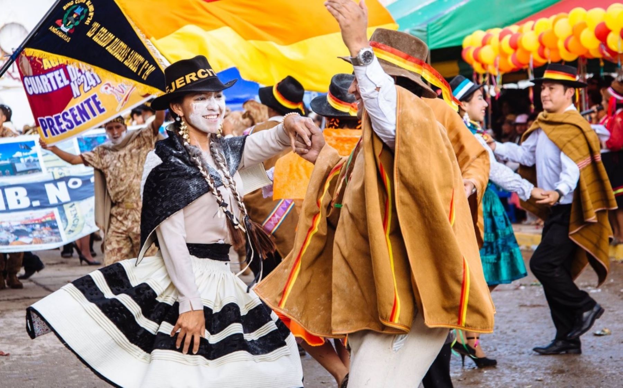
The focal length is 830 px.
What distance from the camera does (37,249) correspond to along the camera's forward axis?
905cm

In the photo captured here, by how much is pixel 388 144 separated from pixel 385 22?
3.70 metres

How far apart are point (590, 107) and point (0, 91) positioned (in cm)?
1191

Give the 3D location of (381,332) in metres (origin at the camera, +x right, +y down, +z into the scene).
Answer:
(0.27, 0.53, 3.21)

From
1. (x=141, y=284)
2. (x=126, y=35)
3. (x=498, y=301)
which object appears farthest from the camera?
(x=498, y=301)

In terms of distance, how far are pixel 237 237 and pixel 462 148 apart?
1.35 m

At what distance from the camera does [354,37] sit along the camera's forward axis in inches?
117

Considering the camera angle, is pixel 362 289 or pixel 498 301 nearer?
pixel 362 289

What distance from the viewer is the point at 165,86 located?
4223 mm

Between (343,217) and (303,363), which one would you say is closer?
(343,217)

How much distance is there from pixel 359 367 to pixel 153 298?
3.46 feet

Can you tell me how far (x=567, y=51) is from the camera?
33.4 ft

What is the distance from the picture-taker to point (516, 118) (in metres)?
14.7

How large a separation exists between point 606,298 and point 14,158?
21.3 feet

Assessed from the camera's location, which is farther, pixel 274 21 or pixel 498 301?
pixel 498 301

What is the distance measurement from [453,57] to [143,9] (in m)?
10.2

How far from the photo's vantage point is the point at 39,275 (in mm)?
10617

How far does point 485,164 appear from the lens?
14.9 feet

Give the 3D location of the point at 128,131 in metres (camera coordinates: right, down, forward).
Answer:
(-1.72, -0.58, 7.85)

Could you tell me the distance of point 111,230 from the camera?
7.25 meters

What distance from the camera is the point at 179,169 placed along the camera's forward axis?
3.80m

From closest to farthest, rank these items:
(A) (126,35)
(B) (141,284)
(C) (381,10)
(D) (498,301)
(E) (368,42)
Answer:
(E) (368,42)
(B) (141,284)
(A) (126,35)
(C) (381,10)
(D) (498,301)

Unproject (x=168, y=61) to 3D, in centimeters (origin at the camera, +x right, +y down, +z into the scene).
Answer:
(-95, -89, 557)
